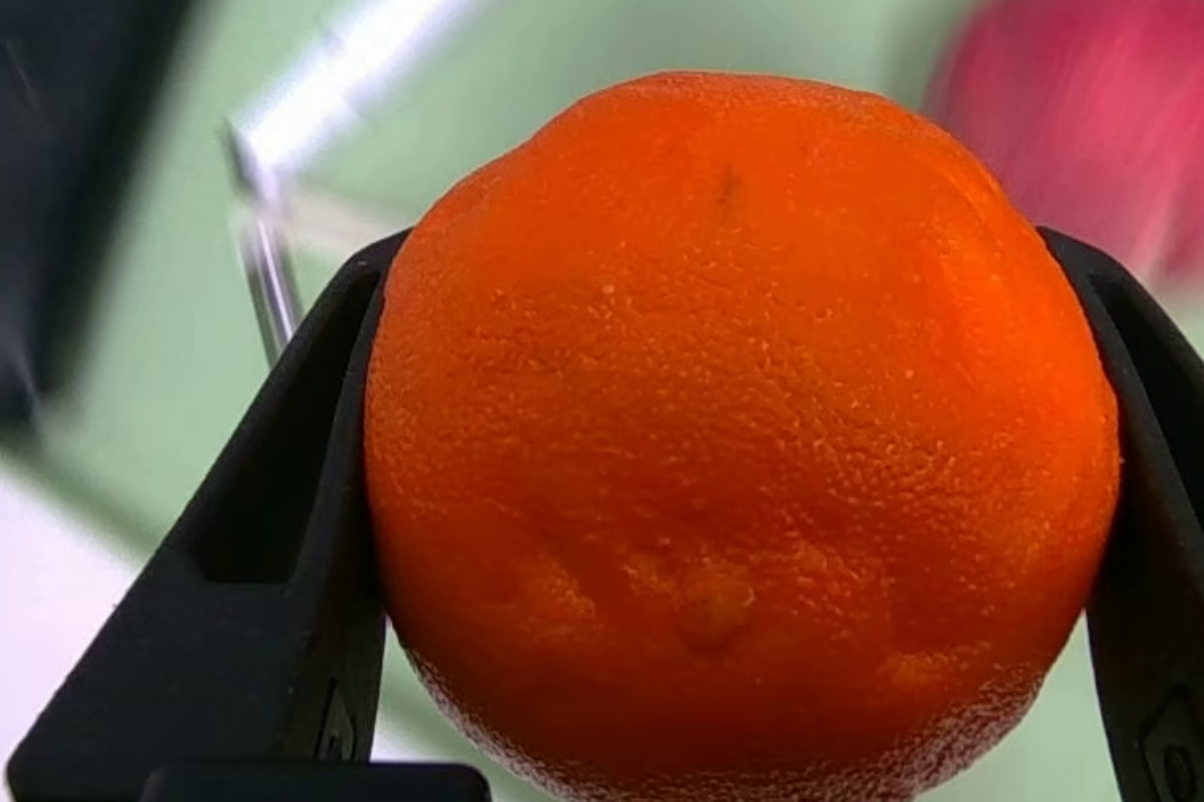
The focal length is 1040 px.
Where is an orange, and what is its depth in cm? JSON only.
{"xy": [742, 459], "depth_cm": 7.8}
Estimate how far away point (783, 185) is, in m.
0.087
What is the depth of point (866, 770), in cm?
8.5
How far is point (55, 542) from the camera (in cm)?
25.0
